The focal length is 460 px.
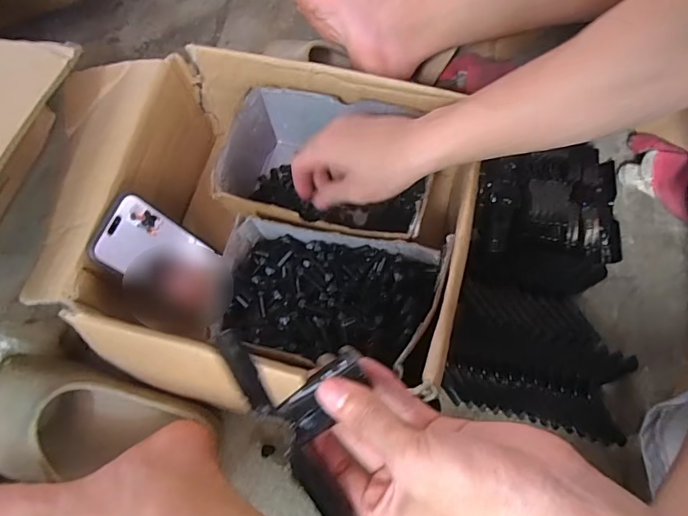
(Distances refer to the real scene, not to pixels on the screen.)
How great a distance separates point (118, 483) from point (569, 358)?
16.21 inches

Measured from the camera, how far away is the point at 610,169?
0.55 m

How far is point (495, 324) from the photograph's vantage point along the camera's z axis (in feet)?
1.55

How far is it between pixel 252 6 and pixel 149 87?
1.047 feet

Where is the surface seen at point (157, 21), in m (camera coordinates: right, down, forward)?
(-0.280, -0.354, 0.697)

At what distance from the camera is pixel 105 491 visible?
0.35 metres

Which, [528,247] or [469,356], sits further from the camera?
[528,247]

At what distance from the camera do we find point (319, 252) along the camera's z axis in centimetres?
44.1

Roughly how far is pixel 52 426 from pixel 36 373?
6.3 centimetres

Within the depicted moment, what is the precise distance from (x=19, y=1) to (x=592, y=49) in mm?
751

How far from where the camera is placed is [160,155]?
48.1 cm

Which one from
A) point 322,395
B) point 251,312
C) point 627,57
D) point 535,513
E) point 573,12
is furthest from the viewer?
point 573,12

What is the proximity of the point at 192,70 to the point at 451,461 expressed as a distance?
46.5 cm

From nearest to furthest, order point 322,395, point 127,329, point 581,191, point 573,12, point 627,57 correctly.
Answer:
point 322,395 < point 627,57 < point 127,329 < point 573,12 < point 581,191

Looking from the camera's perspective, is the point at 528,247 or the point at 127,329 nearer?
the point at 127,329

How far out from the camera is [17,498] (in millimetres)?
349

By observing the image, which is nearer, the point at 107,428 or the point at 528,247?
the point at 107,428

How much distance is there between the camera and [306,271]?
440 mm

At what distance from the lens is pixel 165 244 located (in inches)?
17.30

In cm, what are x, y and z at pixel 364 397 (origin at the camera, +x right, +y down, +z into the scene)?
(1.1, 7.5, 24.7)

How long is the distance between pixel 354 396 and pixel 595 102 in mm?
273

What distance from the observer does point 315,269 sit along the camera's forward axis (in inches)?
17.27

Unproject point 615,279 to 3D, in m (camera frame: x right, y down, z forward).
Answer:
(0.301, 0.024, 0.514)
